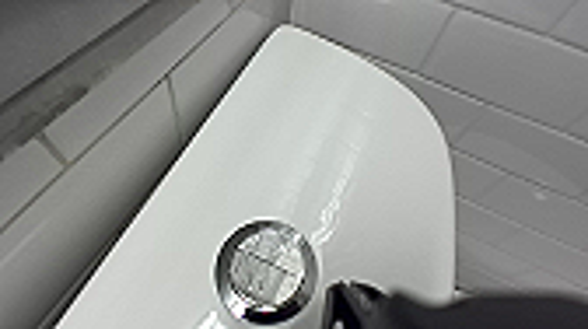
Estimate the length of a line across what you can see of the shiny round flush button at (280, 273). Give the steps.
Actual span ≈ 6.0 cm
Edges: (218, 273), (316, 273)
Span in the image = 316 - 218 = 98 px
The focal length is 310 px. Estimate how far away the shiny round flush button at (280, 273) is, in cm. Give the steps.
Depth = focal length · actual span / span in the image = 310 · 6.0 / 98 = 19.0 cm
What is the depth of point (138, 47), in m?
0.172
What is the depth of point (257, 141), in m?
0.249
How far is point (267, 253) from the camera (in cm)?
19.9
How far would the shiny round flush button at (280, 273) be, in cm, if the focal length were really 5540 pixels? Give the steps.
Depth = focal length · actual span / span in the image = 5540 · 6.0 / 98 = 339.2 cm
